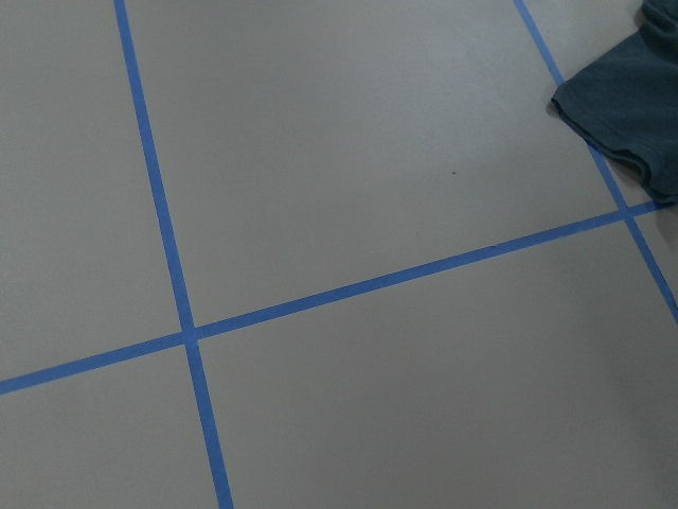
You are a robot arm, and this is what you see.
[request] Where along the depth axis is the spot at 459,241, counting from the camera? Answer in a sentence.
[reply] The camera depth at the spot at 459,241 is 43.4 cm.
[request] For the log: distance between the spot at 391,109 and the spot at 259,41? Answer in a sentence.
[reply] The Euclidean distance from the spot at 391,109 to the spot at 259,41 measures 14.7 cm.
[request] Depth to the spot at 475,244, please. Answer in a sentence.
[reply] The distance from the camera to the spot at 475,244 is 43.4 cm.
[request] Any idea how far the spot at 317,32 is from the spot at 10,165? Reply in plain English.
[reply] Straight-line distance, the spot at 317,32 to the spot at 10,165: 30.7 cm.
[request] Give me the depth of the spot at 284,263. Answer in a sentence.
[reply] Relative to the camera, the spot at 284,263 sits at a depth of 41.6 cm.
